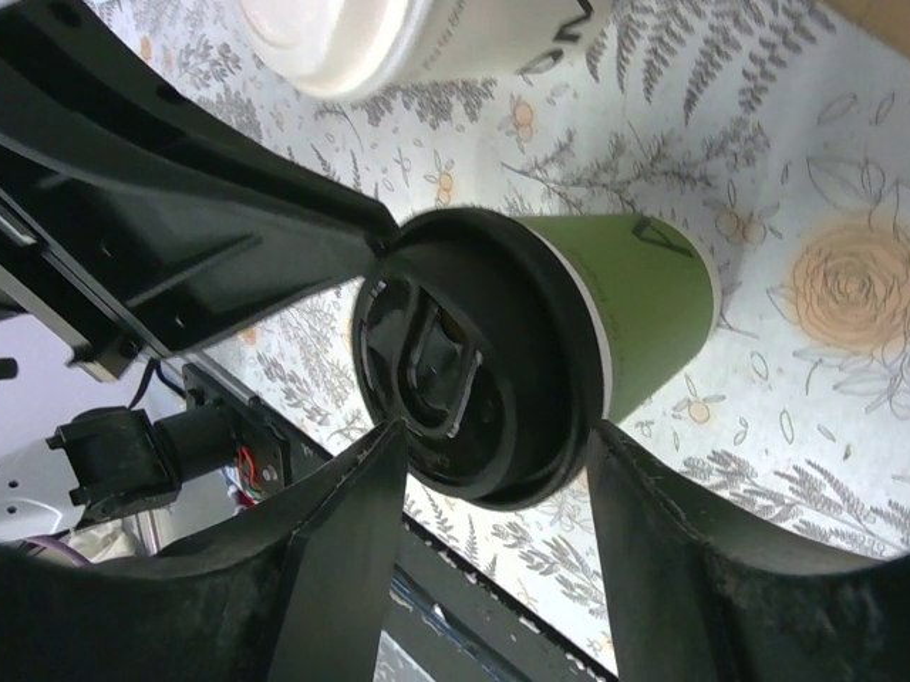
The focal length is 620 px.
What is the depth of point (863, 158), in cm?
19.1
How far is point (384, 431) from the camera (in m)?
0.135
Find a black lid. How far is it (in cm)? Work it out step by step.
Location: (461, 347)
Opposite edges: (392, 251), (557, 490)
Size in pixels = √((557 − 392)² + (490 − 251)²) = 290 px
True size ≈ 7.9 cm
Distance from the camera = focal length × true size ÷ size in pixels = 620 × 7.9 ÷ 290 = 16.9 cm
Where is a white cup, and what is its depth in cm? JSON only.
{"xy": [344, 46], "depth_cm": 16.3}
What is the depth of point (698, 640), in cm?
6.7
